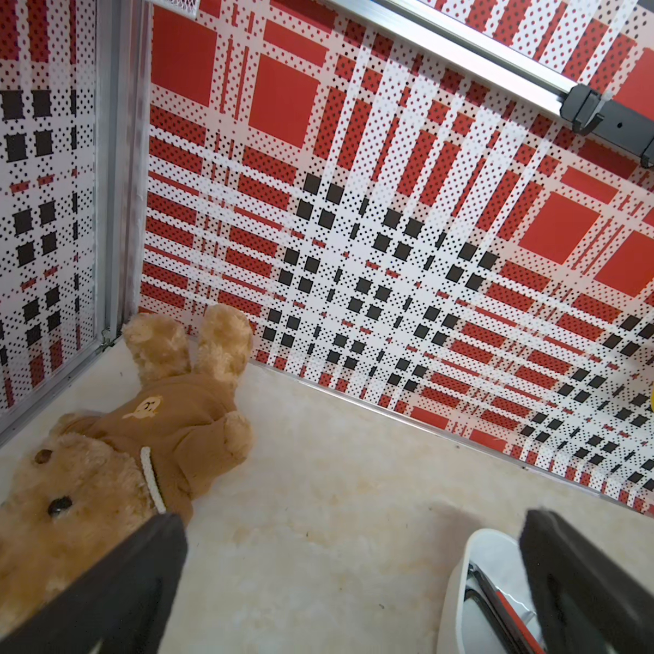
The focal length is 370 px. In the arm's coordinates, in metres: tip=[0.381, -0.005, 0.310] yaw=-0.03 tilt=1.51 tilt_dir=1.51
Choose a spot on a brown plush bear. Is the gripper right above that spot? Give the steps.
Brown plush bear: at (126, 464)
Going straight down, the gripper lands: below the image
Error right in the image ≈ -0.113 m
Error up in the image ≈ 0.143 m
Image right, in the arm's axes = (cos(yaw), sin(yaw)) = (cos(-0.03), sin(-0.03)) = (1.000, -0.030)
Image up, in the arm's axes = (-sin(yaw), cos(yaw)) = (0.030, 1.000)
Move = error right × image right + error up × image up = -0.113 × (1.000, -0.030) + 0.143 × (0.030, 1.000) = (-0.109, 0.146) m
New position = tip + move = (0.381, -0.005) + (-0.109, 0.146) = (0.272, 0.141) m
Distance to move = √((-0.109)² + 0.146²) = 0.182 m
Lined up (within 0.02 m)? 0.182 ≥ 0.02, so no
